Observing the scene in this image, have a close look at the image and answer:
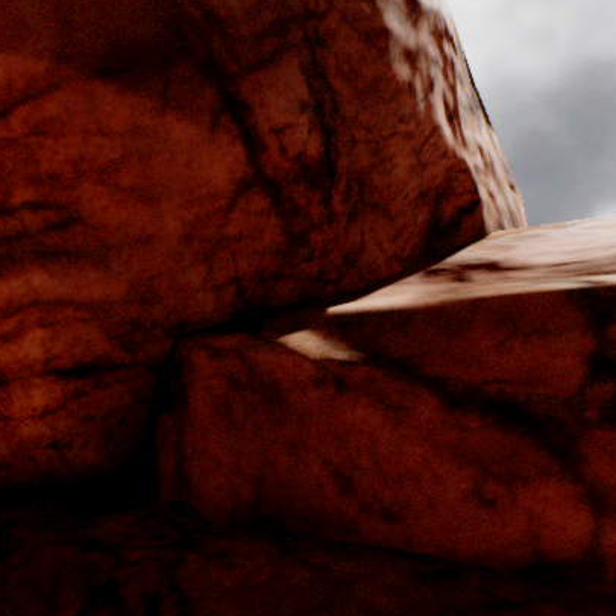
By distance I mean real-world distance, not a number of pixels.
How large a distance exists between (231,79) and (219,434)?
3.50 metres

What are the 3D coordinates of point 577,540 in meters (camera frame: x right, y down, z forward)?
(1.73, 1.49, 3.12)

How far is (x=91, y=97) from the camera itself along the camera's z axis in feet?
14.7

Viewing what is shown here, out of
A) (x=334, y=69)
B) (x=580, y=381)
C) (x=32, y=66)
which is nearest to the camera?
(x=580, y=381)

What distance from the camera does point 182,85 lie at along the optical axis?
4714 millimetres

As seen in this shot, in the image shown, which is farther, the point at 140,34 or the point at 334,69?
the point at 334,69

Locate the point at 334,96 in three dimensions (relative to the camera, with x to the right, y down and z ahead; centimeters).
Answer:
(31, -246, 562)

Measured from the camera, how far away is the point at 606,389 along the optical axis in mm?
3552

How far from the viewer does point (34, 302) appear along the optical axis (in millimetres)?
4656

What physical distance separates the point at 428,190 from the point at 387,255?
1282 millimetres

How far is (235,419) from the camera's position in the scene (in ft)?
14.5

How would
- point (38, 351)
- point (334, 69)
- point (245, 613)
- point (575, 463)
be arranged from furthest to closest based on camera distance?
point (334, 69) > point (38, 351) > point (575, 463) > point (245, 613)

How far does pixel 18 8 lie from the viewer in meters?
4.36

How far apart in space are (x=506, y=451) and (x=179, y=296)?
3.69 meters

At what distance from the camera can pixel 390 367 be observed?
4183mm

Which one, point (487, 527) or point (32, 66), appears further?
point (32, 66)

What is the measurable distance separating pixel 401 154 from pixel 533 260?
2.24 m

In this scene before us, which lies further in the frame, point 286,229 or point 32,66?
point 286,229

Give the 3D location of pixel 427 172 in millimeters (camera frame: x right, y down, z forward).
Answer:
(1701, -1945, 6925)

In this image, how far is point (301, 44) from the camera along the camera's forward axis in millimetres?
5150

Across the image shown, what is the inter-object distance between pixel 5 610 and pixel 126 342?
8.55 feet

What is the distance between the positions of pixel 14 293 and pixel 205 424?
220 centimetres

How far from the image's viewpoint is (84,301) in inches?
195
